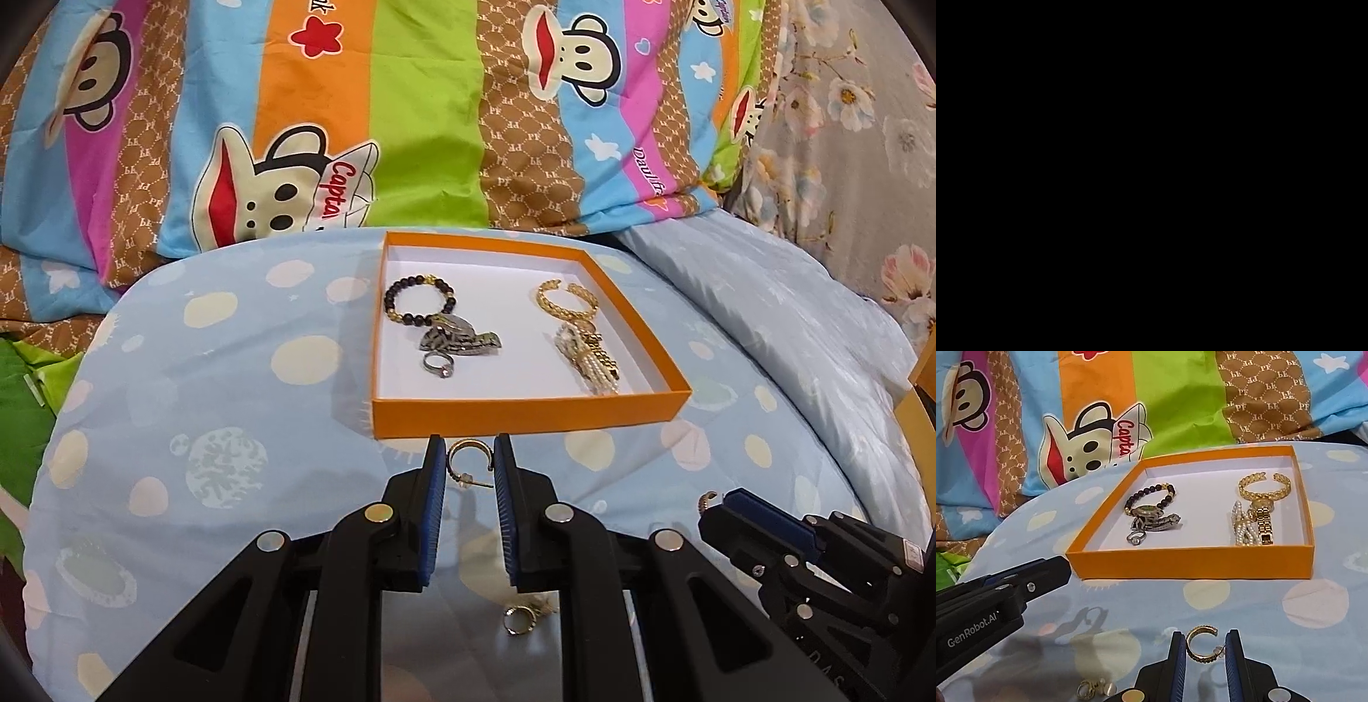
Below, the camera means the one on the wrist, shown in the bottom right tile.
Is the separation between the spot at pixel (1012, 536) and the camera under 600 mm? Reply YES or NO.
YES
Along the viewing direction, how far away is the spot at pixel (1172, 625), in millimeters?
About 189 mm from the camera.
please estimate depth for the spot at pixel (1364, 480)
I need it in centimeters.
I'd say 27.3 cm.
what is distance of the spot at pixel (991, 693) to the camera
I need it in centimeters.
It's about 18.5 cm away.
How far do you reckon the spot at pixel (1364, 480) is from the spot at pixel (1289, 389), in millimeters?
Estimated: 223 mm.
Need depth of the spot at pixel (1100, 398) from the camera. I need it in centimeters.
Somewhere near 47.2 cm.
